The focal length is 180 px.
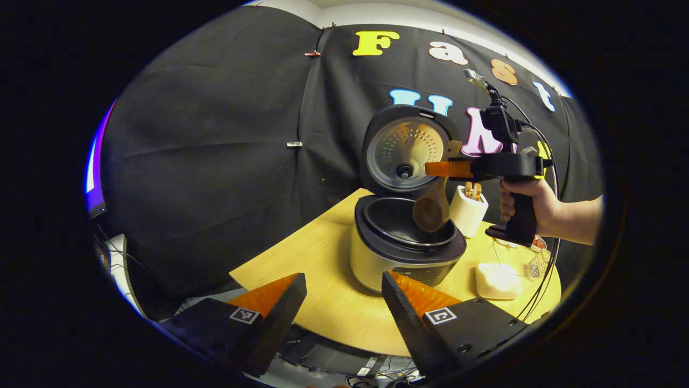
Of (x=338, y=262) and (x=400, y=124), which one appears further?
(x=338, y=262)

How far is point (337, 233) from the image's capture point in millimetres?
526

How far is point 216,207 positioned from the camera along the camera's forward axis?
0.594m

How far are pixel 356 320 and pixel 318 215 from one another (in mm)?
878

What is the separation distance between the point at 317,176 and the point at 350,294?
2.709ft

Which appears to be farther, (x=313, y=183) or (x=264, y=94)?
(x=313, y=183)

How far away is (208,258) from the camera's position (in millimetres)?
568

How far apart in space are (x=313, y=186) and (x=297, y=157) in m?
0.223

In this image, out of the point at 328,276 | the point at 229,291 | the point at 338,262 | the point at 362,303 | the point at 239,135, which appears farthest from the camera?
the point at 229,291

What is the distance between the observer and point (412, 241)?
25.4cm

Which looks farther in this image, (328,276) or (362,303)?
(328,276)

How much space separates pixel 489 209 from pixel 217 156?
1339 millimetres

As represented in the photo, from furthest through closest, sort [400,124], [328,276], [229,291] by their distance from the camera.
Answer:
[229,291] → [328,276] → [400,124]

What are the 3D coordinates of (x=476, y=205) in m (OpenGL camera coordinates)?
(0.465, -0.034, -0.480)

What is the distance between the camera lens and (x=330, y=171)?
0.986 metres

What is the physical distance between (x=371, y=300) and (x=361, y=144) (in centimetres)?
80.6

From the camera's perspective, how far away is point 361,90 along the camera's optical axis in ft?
2.608

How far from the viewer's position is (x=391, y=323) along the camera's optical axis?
9.10 inches

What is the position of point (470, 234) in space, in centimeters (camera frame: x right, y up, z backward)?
(48.0, -16.4, -52.1)

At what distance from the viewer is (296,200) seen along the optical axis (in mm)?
1053

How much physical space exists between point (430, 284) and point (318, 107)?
3.436 feet

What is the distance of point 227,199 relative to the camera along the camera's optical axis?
25.07 inches

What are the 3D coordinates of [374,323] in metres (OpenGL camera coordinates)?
(0.055, -0.265, -0.234)
